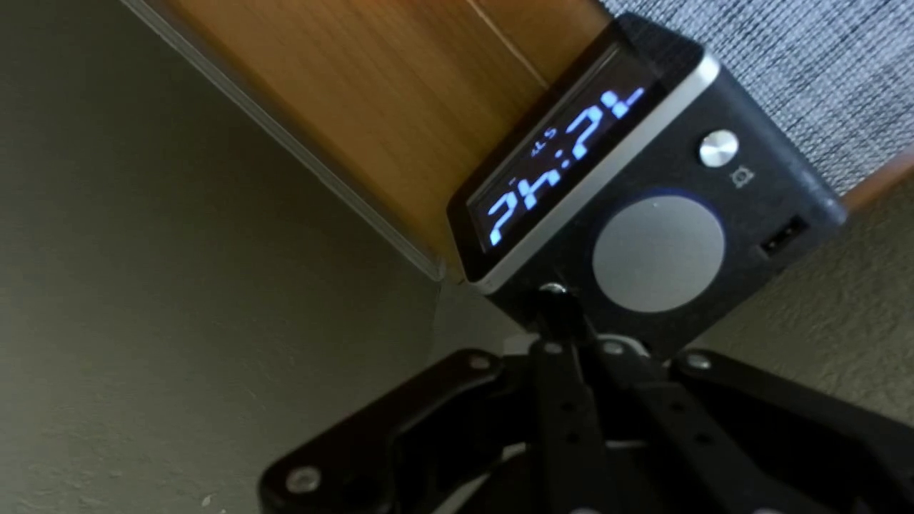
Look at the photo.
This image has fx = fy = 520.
Input: Find the true width of the large round silver disc. Give it in centimetres. Reply in plain English.
Output: Somewhere near 3.9 cm.
Input: what's the real distance the clock near (685,193) to the small silver button near (718,148)
Give it in centimetres. Reply in plain English.
Output: Around 1.5 cm, point to point.
Input: At what distance from the camera does the clock appear, in centimetres? Reply in plain English.
Output: Maybe 15.4 cm.
